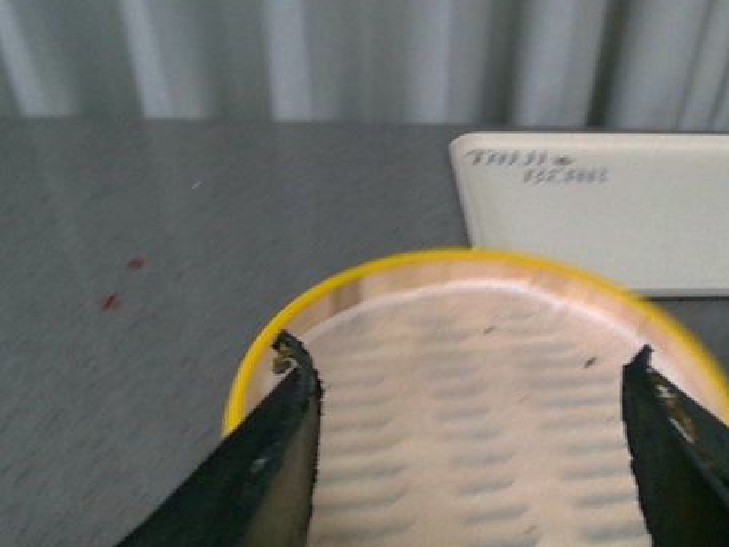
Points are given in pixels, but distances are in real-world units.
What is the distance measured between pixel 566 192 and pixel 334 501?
39.0 cm

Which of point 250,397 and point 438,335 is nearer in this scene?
point 250,397

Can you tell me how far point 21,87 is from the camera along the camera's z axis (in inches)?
27.76

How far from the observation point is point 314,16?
25.62 inches

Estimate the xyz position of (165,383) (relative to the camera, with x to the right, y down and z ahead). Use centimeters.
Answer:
(-11.2, 6.2, 37.2)

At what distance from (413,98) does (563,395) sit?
0.452 meters

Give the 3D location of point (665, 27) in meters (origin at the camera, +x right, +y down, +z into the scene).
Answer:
(0.307, -0.250, 0.619)

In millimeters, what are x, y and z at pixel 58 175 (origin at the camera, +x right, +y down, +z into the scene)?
(-286, -93, 612)

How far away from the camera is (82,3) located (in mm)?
665

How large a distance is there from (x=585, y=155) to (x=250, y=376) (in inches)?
18.85

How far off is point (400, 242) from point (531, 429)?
21.8 cm

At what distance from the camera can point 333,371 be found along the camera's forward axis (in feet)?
1.106

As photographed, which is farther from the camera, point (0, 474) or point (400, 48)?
point (400, 48)

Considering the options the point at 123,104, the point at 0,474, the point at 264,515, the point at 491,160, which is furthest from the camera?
the point at 123,104

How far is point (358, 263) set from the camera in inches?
18.46

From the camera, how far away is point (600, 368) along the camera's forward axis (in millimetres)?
334

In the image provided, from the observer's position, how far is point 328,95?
70.0 cm

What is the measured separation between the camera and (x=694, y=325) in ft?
1.333

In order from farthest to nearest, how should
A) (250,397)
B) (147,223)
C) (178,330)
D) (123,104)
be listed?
(123,104), (147,223), (178,330), (250,397)

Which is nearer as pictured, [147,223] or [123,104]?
[147,223]

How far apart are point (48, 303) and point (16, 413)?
0.335 ft

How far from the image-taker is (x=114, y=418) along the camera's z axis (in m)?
0.349
